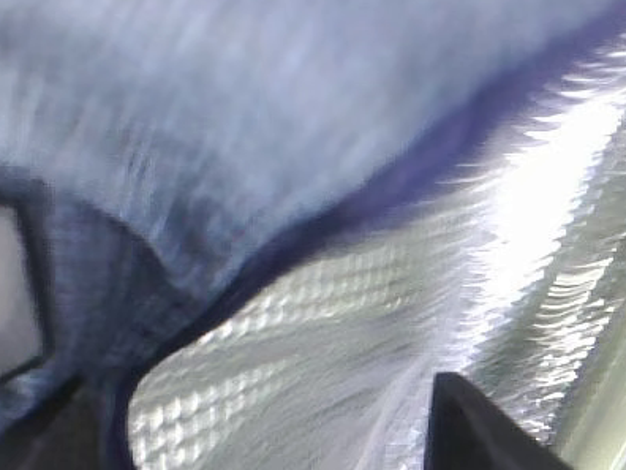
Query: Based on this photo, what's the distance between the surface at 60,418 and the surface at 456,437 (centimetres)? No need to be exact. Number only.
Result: 5
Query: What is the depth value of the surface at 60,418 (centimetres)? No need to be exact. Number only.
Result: 10
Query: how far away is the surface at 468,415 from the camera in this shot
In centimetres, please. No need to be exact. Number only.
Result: 10
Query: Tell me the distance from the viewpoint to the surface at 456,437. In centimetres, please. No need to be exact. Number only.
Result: 10
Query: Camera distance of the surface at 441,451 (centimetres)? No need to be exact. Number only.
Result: 10
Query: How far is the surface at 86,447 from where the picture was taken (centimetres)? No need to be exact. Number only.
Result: 10
